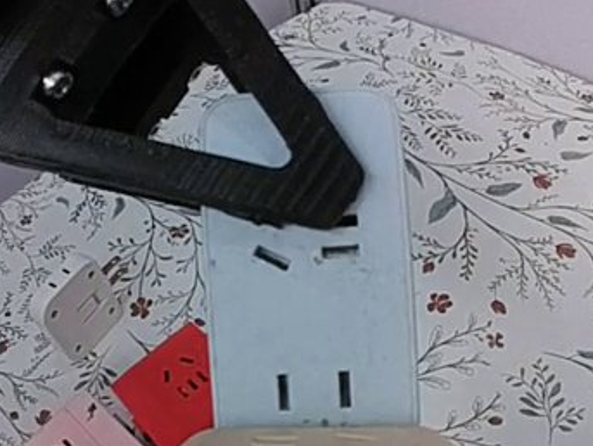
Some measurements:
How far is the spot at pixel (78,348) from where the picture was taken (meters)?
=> approx. 0.375 m
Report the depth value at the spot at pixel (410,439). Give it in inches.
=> approx. 3.9 in
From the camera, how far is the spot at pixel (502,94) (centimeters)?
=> approx. 53.9 cm
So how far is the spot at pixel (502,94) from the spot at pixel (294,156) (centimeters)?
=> approx. 47.8 cm
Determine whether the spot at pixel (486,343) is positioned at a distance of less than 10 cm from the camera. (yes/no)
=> no
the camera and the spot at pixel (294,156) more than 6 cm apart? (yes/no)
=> yes
